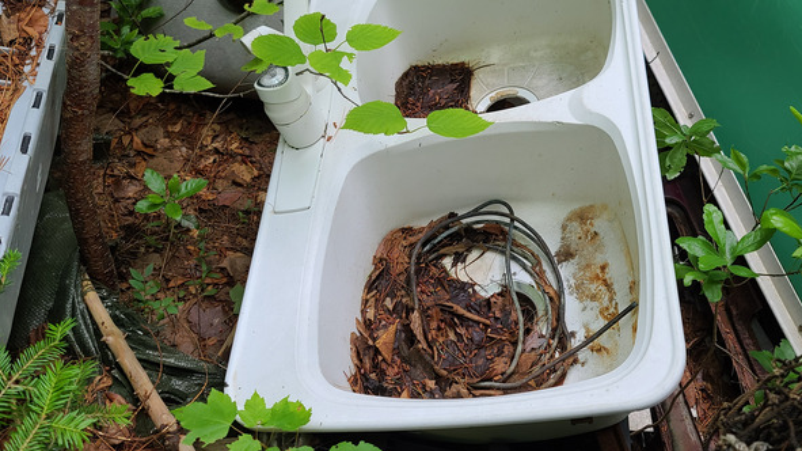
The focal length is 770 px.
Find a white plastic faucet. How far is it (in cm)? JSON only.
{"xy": [287, 80], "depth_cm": 90.1}
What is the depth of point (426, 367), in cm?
99.3
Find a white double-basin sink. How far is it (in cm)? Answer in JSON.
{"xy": [514, 162], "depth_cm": 108.5}
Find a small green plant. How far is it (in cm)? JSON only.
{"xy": [791, 185], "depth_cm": 99.9}
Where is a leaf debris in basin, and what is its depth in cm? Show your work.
Location: (460, 313)
Opposite edges: (352, 343), (561, 283)
Span in pixels = sqrt((561 - 352)^2 + (343 - 283)^2) = 217 px
True span: about 30.0 cm
Distance = focal length * true span / span in pixels = 770 * 30.0 / 217 = 106.5 cm
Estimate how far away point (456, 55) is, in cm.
133.7
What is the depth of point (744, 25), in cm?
123.1
